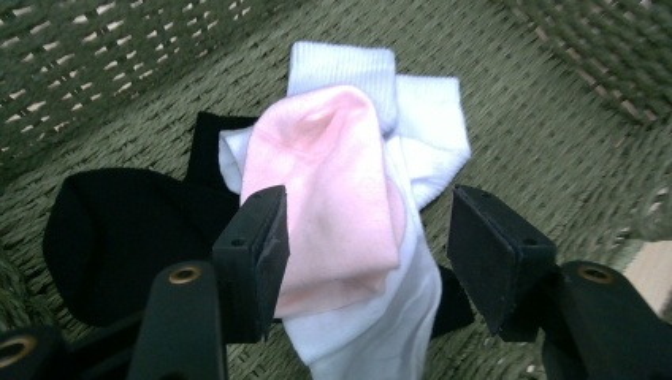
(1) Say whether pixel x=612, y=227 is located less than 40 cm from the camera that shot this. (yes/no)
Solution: yes
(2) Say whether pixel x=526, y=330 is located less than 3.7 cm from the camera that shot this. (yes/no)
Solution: no
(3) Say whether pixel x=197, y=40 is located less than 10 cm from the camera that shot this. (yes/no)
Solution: no
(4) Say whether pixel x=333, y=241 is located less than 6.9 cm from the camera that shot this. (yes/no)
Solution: no
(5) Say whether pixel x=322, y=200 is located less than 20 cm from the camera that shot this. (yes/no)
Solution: yes
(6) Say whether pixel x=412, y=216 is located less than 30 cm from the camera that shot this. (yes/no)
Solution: yes
